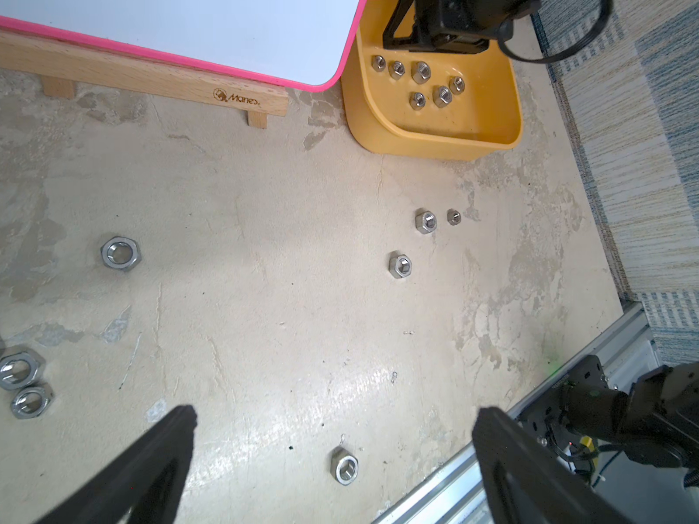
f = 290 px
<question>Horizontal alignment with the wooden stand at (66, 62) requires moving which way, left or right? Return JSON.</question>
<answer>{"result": "left"}</answer>
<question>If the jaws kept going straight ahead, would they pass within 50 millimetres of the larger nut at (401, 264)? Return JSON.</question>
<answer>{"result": false}</answer>
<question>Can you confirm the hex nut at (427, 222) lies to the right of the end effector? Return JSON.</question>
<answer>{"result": true}</answer>
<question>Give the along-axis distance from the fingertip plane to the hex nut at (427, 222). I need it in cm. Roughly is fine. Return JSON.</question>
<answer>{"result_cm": 28}</answer>
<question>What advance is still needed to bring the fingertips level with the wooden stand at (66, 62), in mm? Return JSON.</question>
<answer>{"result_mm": 162}</answer>
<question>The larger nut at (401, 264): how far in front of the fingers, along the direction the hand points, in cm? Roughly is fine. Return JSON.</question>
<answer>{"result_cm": 24}</answer>
